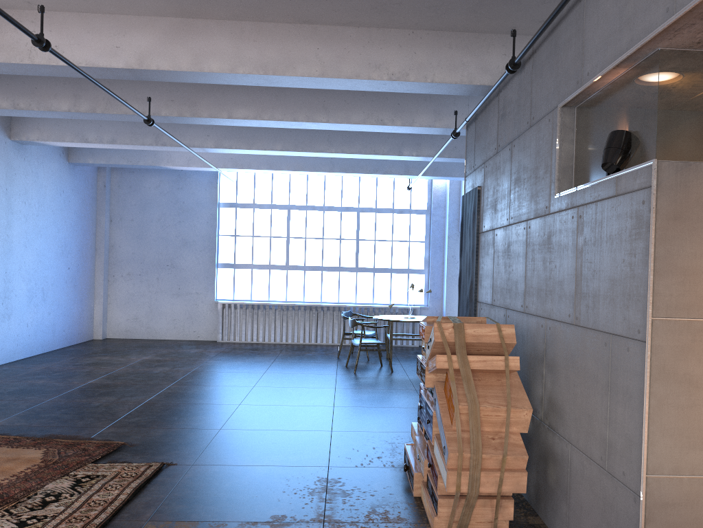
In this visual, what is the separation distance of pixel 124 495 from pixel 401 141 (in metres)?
7.01

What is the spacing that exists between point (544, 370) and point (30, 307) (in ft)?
30.3

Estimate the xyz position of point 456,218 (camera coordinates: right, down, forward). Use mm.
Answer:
(1699, -1246, 13002)

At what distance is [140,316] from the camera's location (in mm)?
13064

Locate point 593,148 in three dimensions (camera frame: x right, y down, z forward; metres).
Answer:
(1.29, -0.77, 3.63)

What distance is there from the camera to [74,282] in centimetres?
1180

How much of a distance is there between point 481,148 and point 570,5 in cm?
246

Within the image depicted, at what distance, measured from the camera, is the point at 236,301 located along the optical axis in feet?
43.1

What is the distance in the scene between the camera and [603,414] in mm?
3139

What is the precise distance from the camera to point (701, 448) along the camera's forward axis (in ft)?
8.93

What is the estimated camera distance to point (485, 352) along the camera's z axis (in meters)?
3.94

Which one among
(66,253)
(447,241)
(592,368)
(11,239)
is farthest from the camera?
(447,241)

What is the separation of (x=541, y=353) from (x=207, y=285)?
10.2 m

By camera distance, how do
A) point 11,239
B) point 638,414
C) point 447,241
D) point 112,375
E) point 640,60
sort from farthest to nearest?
point 447,241
point 11,239
point 112,375
point 640,60
point 638,414

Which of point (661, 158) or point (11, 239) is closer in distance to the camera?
point (661, 158)

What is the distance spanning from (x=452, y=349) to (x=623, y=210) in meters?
1.41

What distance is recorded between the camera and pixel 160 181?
13.1 metres

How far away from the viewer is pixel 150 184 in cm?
1304

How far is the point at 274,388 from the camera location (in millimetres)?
8127

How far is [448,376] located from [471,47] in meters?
3.59

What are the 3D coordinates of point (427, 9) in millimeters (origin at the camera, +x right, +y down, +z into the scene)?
(446, -2398, 5448)

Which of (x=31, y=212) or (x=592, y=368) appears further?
(x=31, y=212)

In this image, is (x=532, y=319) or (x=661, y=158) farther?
(x=532, y=319)
